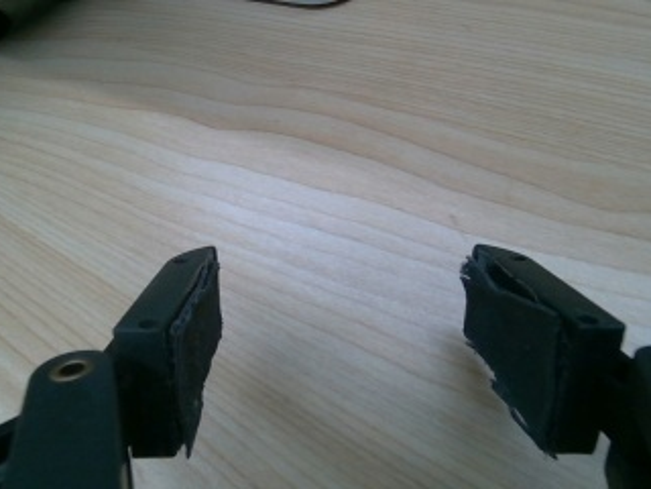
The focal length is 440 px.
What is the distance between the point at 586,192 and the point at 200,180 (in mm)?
122

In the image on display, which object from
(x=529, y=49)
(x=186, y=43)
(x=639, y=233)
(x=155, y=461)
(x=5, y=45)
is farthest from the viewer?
(x=5, y=45)

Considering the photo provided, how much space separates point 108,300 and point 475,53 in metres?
0.16

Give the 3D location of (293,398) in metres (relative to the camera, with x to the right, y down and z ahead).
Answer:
(-0.008, 0.038, 0.109)

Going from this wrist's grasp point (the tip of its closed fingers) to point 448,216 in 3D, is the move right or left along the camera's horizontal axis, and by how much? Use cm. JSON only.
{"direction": "right", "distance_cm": 3.2}

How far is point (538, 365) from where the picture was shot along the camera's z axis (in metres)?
0.07

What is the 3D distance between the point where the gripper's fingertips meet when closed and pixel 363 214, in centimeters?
2.9

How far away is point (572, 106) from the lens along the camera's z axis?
0.15 metres

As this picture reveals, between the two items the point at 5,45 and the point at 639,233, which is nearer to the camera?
the point at 639,233

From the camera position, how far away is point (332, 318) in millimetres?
119

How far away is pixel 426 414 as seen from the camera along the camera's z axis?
0.338ft

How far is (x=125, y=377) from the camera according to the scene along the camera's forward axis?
6.4 cm

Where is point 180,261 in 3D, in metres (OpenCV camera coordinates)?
(-0.030, 0.004, 0.090)

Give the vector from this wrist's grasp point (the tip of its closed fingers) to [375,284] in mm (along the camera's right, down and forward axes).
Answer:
(10, 5, 11)

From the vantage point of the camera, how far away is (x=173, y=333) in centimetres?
6.6

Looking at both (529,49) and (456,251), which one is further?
(529,49)

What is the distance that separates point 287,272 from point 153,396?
0.07 m

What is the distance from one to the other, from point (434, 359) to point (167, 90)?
15.2 centimetres

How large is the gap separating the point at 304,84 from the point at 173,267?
0.376 feet

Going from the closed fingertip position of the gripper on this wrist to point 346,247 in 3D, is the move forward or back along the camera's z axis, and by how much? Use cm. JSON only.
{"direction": "forward", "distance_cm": 1.8}

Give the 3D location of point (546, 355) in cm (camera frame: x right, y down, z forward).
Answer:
(3.3, 1.7, 6.7)

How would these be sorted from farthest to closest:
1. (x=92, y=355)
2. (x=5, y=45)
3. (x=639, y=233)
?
(x=5, y=45)
(x=639, y=233)
(x=92, y=355)

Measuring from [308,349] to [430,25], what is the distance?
147mm

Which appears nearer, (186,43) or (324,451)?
(324,451)

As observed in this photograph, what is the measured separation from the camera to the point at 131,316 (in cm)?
6.7

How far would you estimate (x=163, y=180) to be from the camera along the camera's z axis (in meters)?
0.15

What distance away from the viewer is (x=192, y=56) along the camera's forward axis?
0.20 meters
